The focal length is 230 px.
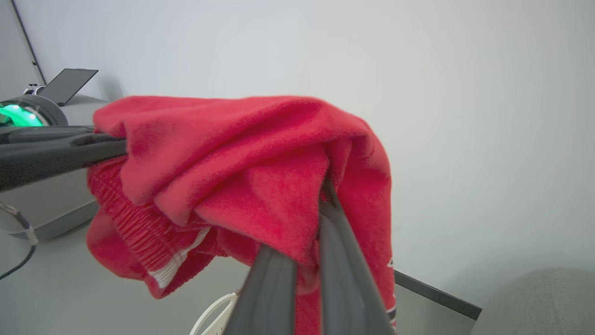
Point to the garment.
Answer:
(233, 149)

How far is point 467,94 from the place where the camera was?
0.36 meters

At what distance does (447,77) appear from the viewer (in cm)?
36.1

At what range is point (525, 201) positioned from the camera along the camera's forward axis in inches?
14.81

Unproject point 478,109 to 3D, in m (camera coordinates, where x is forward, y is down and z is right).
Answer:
(0.358, -0.089, 0.284)

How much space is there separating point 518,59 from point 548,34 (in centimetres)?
4.3

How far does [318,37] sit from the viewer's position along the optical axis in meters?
0.43

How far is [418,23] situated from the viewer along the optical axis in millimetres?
350

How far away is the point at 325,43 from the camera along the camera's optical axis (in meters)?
0.43

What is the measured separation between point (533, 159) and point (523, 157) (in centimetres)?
1.4

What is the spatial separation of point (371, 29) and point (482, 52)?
169mm

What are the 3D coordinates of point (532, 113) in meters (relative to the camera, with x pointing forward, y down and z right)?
(0.325, -0.077, 0.344)

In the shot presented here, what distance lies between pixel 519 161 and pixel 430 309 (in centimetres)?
41.7

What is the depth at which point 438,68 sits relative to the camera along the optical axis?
0.36 metres

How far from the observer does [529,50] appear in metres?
0.30
